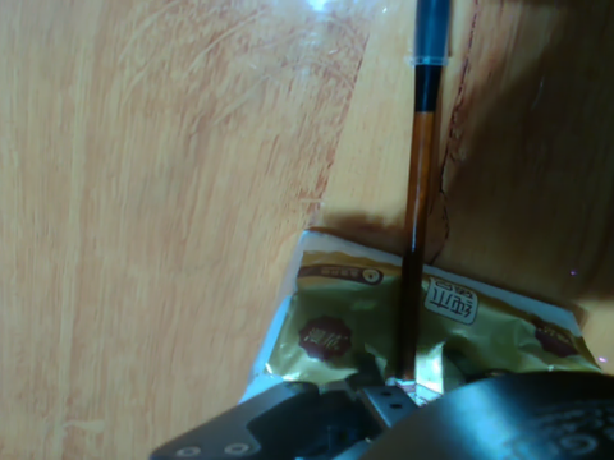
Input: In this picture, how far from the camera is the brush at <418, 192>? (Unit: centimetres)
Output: ~23.3 cm
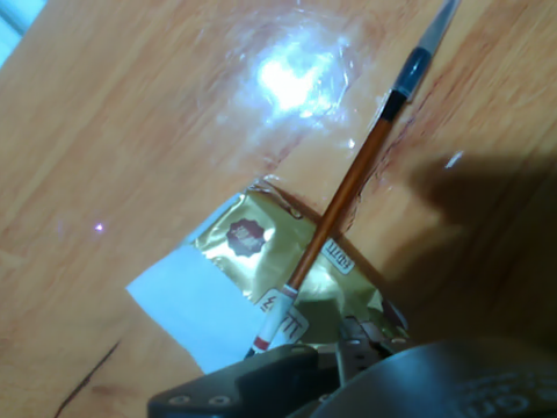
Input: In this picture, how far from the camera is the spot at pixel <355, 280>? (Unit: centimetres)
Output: ~26.6 cm
